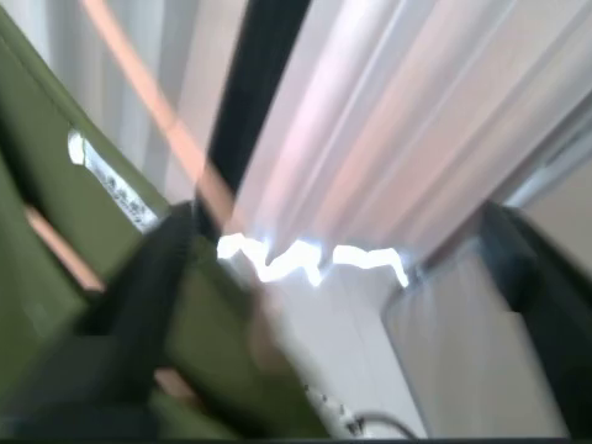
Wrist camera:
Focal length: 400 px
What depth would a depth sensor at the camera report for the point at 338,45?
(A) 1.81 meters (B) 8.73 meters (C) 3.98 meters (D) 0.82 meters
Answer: D
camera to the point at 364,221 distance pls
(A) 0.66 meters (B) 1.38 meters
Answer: B
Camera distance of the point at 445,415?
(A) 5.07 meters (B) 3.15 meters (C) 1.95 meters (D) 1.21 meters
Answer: D
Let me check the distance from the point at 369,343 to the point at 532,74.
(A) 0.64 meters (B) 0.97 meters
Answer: B
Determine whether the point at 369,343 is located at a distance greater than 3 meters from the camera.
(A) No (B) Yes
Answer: A
